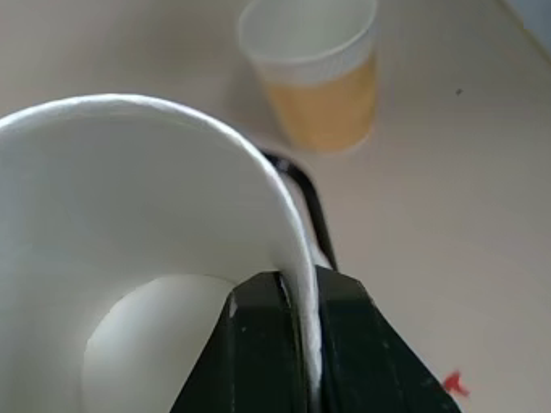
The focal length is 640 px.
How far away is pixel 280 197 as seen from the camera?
0.084 meters

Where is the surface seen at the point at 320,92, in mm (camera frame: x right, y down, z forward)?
(22, -57, 325)

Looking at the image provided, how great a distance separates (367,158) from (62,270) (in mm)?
262

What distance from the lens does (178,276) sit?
142mm

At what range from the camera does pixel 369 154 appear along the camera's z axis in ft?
1.203

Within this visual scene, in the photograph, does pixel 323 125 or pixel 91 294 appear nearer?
pixel 91 294

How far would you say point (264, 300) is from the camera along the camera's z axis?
0.077 m

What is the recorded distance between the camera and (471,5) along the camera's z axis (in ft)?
1.360

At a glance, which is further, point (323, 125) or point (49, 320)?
point (323, 125)

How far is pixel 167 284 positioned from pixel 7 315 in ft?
0.123

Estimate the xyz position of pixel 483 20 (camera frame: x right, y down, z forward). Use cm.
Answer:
(12.8, -11.5, 40.6)

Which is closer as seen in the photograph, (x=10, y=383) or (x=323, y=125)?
(x=10, y=383)

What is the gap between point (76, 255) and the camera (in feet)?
0.407

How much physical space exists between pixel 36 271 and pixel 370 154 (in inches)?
10.67

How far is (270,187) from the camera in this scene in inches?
3.29

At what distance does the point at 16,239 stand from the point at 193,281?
0.045 meters

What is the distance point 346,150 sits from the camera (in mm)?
371

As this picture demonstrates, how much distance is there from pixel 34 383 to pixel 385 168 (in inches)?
10.42

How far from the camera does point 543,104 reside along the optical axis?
364 millimetres

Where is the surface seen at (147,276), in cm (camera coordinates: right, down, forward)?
(-2.9, 1.6, 14.2)

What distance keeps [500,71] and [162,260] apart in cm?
30.2
